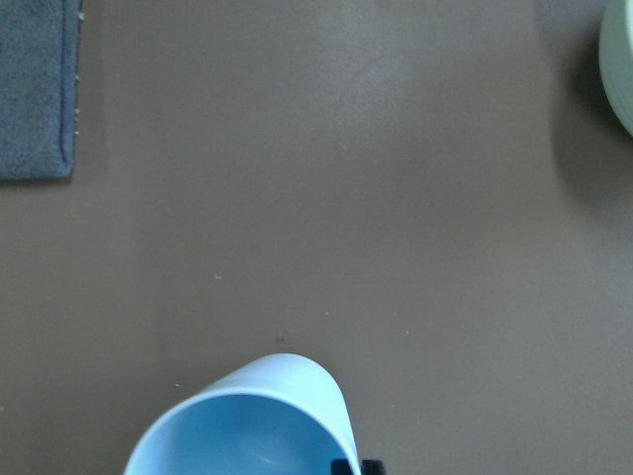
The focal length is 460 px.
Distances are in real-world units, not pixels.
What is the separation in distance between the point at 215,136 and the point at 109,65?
0.067 m

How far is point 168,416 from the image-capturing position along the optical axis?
0.572 ft

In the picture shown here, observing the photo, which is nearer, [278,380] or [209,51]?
[278,380]

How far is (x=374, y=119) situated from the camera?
23.6cm

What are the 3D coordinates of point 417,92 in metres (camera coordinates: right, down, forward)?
(0.052, -0.074, 0.237)

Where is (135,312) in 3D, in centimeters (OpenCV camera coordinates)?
(-9.1, 3.8, 22.9)

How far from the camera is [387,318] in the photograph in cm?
22.9

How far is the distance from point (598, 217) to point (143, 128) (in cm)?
23.7

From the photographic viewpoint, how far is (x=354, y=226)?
0.232m

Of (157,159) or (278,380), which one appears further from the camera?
(157,159)

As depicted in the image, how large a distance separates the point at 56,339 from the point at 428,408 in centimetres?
18.8

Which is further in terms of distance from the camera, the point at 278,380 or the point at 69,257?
the point at 69,257

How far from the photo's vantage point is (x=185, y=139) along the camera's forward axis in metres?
0.236

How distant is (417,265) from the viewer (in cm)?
23.1

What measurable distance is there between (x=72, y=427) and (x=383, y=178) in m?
0.198

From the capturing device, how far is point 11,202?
233 mm

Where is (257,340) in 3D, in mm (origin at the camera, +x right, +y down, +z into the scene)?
(-30, 52, 228)

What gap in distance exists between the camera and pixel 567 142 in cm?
23.5

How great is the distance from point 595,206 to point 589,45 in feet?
0.279

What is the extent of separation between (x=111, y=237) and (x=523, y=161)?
0.214 meters

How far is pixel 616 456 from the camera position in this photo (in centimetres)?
22.3
